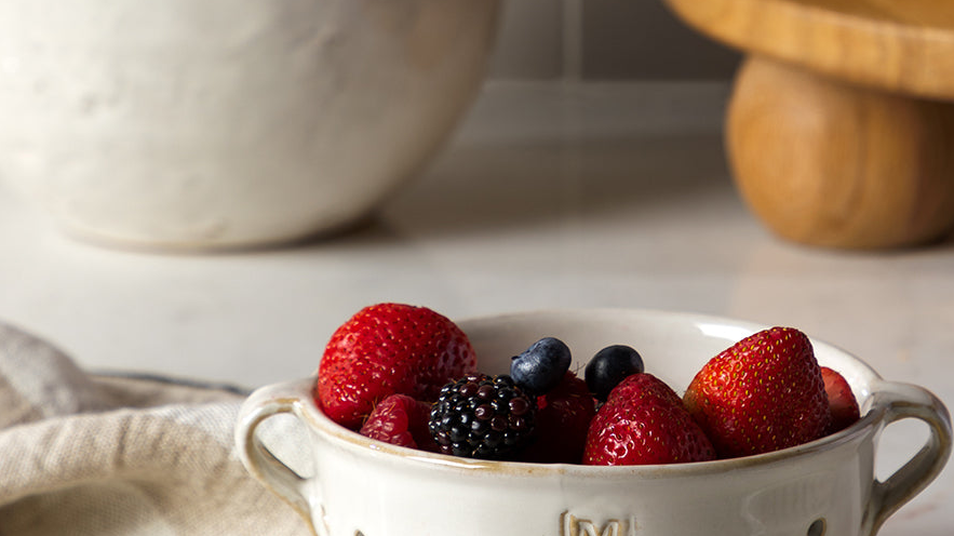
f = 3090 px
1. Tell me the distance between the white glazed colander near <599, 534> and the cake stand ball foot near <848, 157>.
15.6 inches
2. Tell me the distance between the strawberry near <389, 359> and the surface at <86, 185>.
14.5 inches
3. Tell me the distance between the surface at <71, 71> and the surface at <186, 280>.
3.3 inches
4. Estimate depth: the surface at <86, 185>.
42.4 inches
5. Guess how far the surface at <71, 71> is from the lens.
41.6 inches
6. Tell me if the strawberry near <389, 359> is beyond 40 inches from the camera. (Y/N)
N
